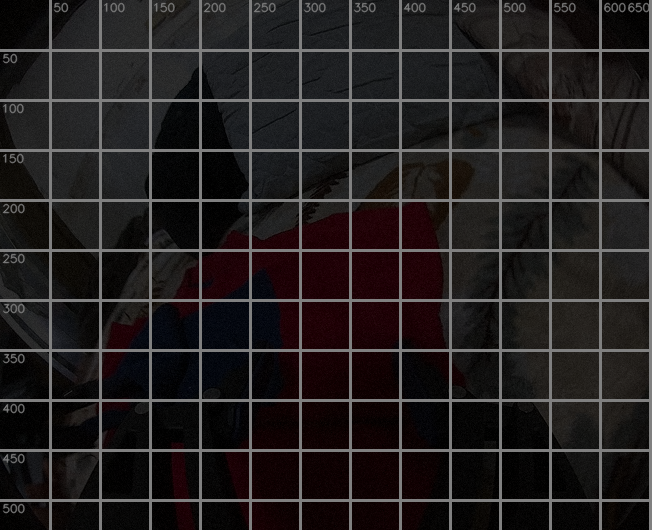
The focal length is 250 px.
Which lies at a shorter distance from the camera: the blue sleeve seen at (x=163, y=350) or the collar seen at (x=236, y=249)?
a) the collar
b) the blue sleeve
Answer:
b)
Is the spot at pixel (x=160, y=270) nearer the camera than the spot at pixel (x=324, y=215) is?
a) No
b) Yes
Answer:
a)
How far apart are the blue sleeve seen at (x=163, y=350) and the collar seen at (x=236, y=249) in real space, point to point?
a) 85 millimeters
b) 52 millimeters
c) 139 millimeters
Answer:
c)
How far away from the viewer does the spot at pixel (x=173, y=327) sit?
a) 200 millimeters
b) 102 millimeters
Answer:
a)
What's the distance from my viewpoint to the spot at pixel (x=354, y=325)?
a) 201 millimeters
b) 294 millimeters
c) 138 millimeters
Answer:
c)
